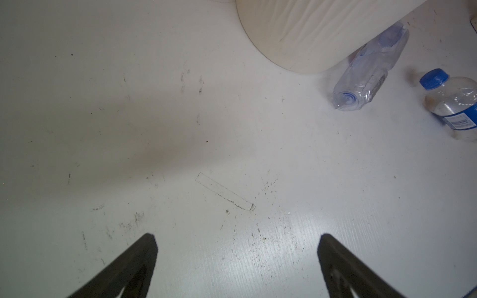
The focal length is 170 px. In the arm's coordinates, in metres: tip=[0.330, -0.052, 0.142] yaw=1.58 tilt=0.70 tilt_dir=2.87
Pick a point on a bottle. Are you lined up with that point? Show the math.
Bottle: pixel (358, 85)
Where the gripper would land if it went straight down: (216, 210)
Error right in the picture ≈ 0.192 m
Error up in the picture ≈ 0.158 m
Picture right, in the arm's axes = (cos(yaw), sin(yaw)) = (cos(1.58), sin(1.58)) = (-0.009, 1.000)
Picture up, in the arm's axes = (-sin(yaw), cos(yaw)) = (-1.000, -0.009)
Move = error right × picture right + error up × picture up = 0.192 × (-0.009, 1.000) + 0.158 × (-1.000, -0.009) = (-0.160, 0.191) m
Goal = tip + move = (0.330, -0.052) + (-0.160, 0.191) = (0.170, 0.139) m
Distance to move = √((-0.160)² + 0.191²) = 0.249 m
Lined up (within 0.02 m)? 0.249 ≥ 0.02, so no
